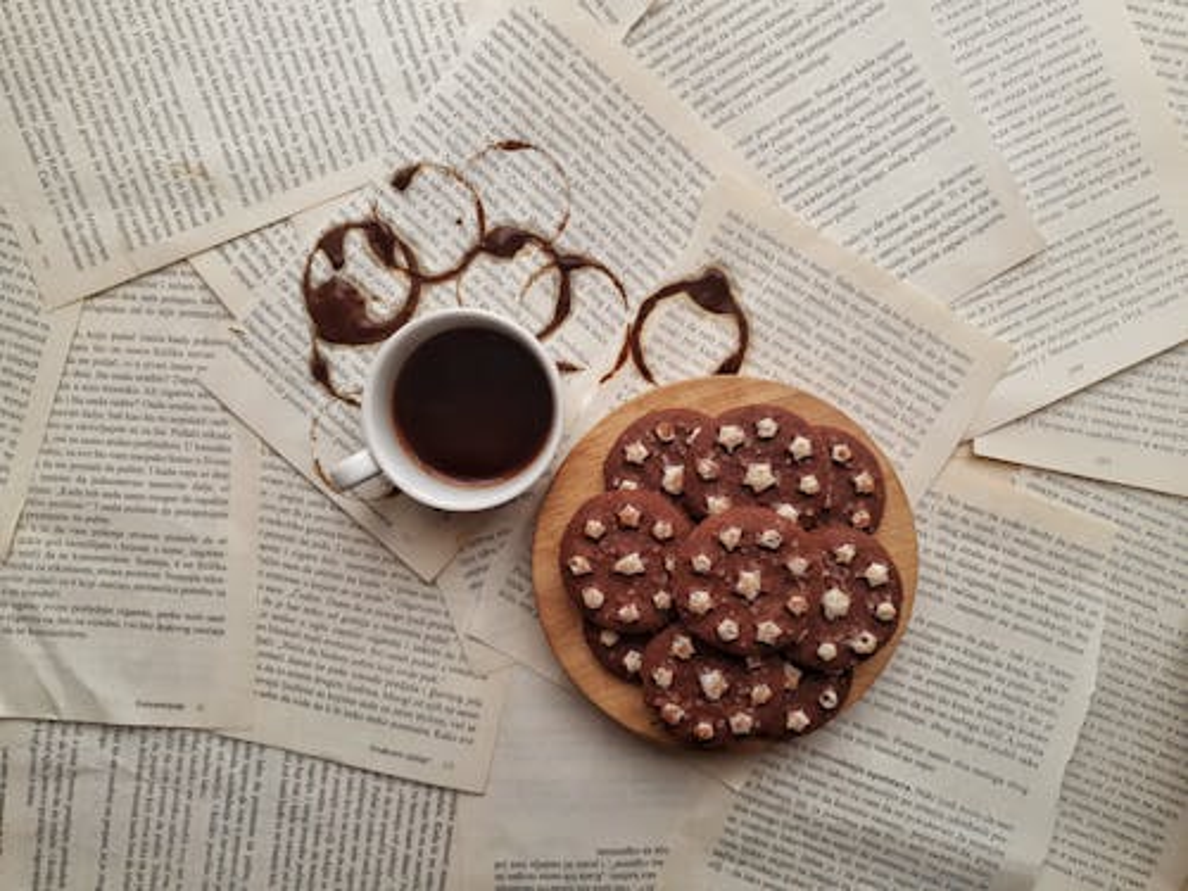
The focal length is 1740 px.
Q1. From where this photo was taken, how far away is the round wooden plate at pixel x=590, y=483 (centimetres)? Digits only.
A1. 69.5

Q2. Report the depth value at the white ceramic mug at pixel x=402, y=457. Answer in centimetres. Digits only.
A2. 68.7

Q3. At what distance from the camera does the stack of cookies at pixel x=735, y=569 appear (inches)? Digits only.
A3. 26.5

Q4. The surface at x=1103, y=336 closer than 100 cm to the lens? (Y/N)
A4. Y

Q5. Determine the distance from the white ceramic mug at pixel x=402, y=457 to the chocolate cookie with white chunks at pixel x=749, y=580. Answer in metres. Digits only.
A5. 0.145

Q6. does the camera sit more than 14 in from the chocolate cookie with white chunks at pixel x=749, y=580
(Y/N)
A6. Y

